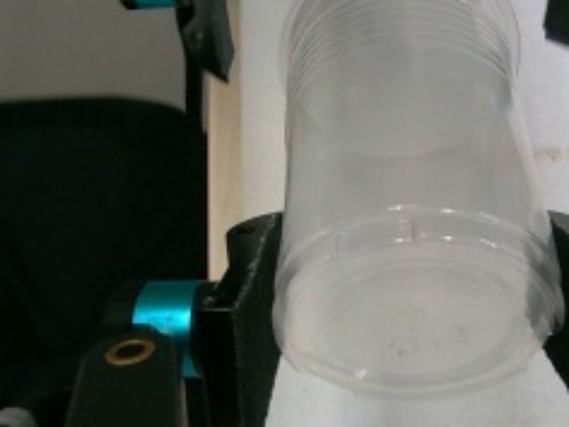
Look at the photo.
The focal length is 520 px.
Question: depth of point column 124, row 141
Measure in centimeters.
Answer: It's roughly 42.5 cm from the lens.

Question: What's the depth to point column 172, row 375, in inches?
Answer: Close to 2.6 in.

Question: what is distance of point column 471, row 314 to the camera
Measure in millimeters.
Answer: It's 84 mm away.

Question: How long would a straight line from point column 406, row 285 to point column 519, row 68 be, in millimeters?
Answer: roughly 237 mm

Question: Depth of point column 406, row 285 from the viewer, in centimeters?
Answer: It's roughly 8.2 cm from the lens.

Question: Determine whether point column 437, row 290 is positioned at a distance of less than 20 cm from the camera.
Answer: Yes

